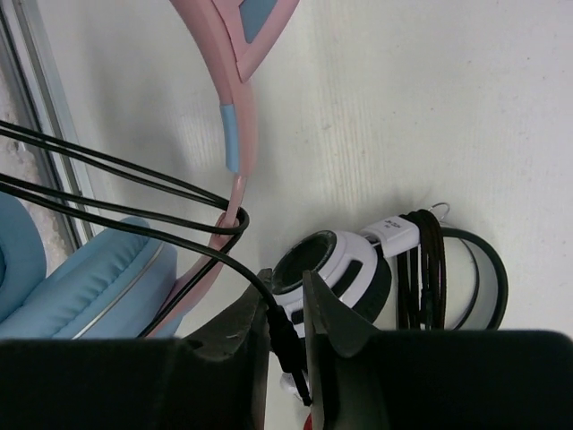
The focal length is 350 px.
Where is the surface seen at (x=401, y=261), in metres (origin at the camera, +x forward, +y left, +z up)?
(0.315, -0.099, -0.039)

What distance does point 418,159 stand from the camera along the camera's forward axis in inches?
11.62

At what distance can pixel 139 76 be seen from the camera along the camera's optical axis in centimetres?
27.7

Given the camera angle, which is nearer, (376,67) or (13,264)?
(13,264)

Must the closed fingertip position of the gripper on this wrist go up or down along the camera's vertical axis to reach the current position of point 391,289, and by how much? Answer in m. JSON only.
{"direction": "down", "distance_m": 0.045}

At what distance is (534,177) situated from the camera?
29.9 cm

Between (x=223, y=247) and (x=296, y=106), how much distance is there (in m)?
0.18

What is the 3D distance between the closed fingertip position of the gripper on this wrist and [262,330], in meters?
0.07

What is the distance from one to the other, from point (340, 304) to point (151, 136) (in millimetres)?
247

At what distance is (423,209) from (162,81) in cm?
24.2

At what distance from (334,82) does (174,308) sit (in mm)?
213

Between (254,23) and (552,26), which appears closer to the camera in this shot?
(254,23)

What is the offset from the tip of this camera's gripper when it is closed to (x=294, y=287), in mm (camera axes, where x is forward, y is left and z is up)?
(98, -4, -25)

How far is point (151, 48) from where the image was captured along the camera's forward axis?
271 mm

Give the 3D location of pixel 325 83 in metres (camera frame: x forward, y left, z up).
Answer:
(0.278, -0.027, 0.106)

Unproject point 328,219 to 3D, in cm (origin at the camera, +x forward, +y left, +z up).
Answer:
(31.1, -3.3, -0.2)

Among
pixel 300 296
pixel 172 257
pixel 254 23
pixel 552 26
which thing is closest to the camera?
pixel 254 23

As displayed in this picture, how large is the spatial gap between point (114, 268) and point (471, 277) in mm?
305

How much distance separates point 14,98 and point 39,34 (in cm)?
5.5

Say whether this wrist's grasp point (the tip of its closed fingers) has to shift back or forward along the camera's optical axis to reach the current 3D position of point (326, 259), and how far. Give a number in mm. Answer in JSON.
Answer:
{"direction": "forward", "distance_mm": 94}

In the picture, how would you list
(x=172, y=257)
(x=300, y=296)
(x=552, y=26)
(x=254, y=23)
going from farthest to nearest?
(x=552, y=26), (x=300, y=296), (x=172, y=257), (x=254, y=23)

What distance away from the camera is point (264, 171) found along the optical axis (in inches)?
11.76

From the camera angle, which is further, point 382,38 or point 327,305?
point 382,38

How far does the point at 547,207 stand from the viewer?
0.31 m

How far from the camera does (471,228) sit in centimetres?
31.3

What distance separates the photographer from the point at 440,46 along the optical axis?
26.9cm

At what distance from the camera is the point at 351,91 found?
0.28 m
